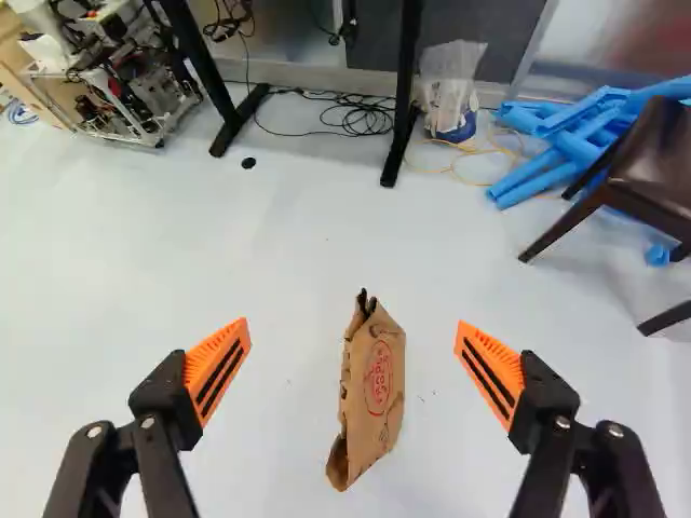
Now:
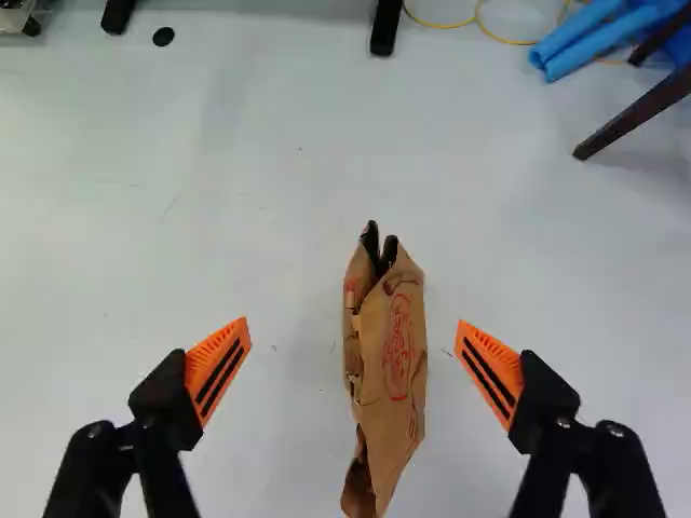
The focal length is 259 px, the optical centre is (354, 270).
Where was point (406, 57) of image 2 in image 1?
[404, 189]
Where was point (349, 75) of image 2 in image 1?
[365, 197]
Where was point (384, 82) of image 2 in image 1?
[388, 203]
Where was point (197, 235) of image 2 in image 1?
[246, 291]
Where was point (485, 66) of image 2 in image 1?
[456, 197]
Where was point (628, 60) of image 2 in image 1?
[561, 196]
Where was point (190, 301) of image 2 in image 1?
hidden
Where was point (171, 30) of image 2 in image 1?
[254, 160]
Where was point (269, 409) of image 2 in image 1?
[276, 431]
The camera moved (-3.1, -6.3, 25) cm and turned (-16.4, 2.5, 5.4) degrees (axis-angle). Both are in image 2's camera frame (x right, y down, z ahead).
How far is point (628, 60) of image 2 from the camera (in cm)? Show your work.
In image 1: (561, 196)
Lens distortion: too large to triangulate
Estimated depth ≈ 70.1 cm
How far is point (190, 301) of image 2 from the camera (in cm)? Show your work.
In image 1: hidden, so can't triangulate
Estimated depth ≈ 64.9 cm
